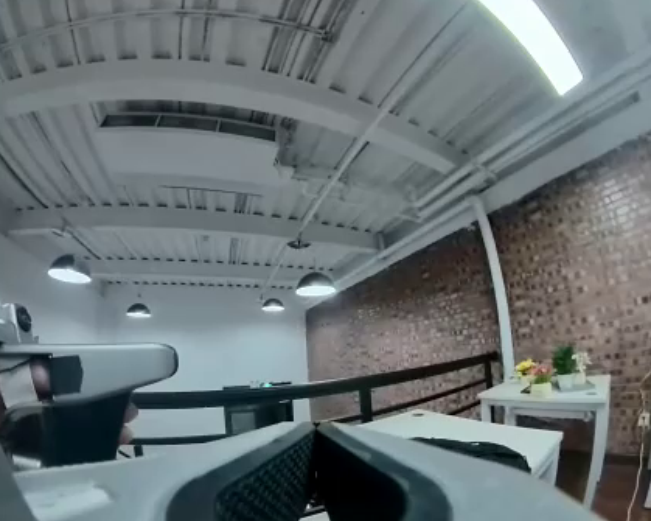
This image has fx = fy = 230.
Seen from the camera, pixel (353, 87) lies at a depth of 166 cm.
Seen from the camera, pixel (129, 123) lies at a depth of 138 cm.
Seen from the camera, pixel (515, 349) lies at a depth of 175 cm.
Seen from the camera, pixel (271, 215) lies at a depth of 320 cm.
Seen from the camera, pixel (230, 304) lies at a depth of 549 cm.
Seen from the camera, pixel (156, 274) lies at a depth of 395 cm.
